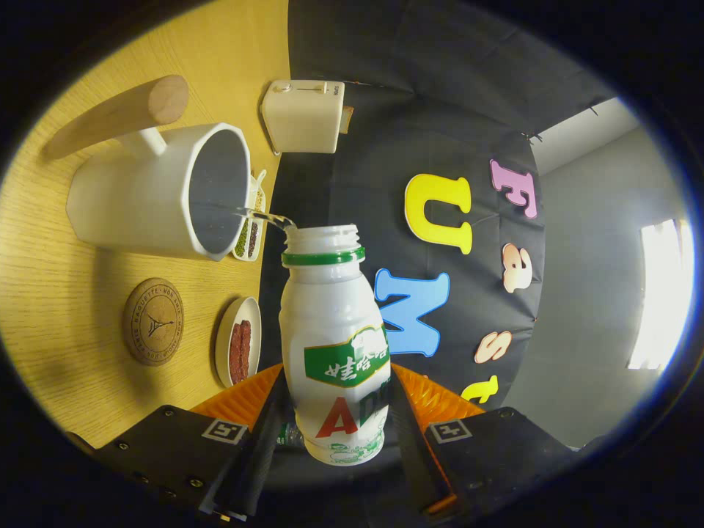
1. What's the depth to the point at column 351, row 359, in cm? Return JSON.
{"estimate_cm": 9.7}
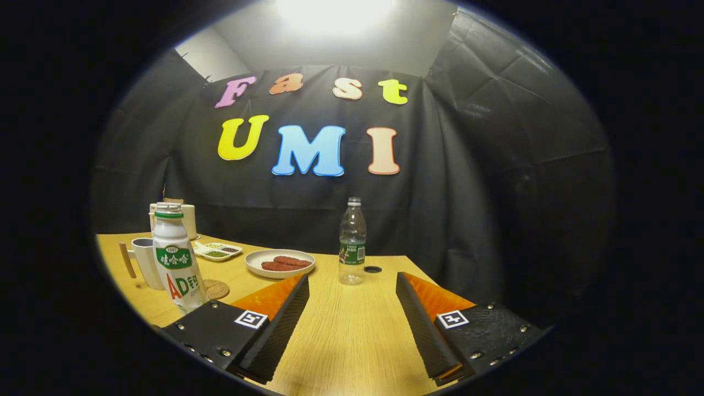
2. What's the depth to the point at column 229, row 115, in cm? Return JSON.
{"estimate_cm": 71.2}
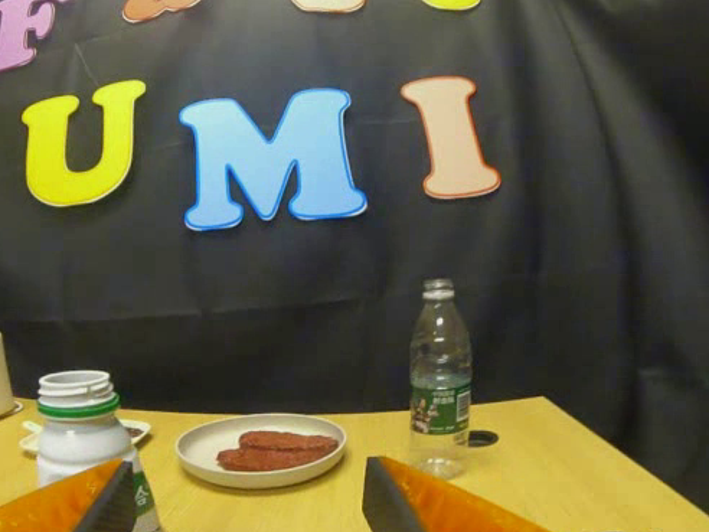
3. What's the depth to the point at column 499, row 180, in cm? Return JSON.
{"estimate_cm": 83.9}
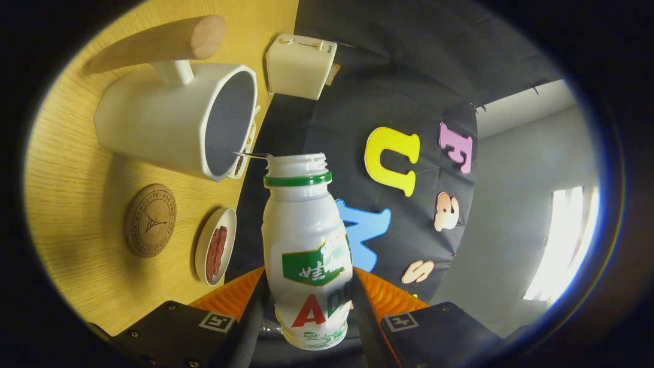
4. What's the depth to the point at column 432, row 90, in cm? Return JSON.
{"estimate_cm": 80.3}
